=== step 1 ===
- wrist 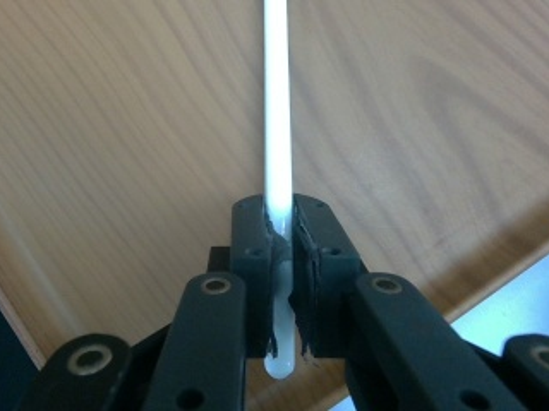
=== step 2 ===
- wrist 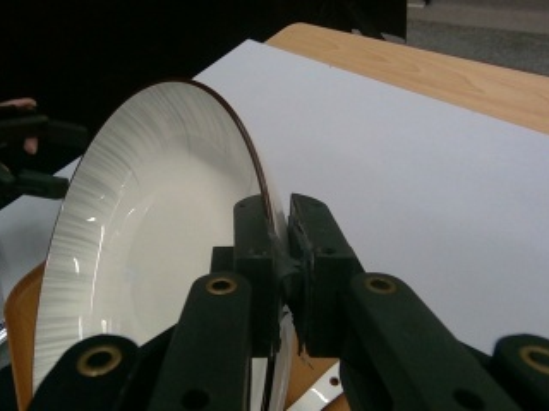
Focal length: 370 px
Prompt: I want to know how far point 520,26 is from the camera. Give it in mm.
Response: 1462

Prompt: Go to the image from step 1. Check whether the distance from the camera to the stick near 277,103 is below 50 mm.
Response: No.

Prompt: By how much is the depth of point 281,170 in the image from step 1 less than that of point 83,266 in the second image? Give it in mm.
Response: 118

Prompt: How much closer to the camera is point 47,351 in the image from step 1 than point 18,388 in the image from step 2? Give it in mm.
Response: 206

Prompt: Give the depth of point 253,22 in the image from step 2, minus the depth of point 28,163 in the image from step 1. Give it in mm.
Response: 1138

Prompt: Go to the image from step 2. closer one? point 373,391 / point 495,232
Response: point 373,391

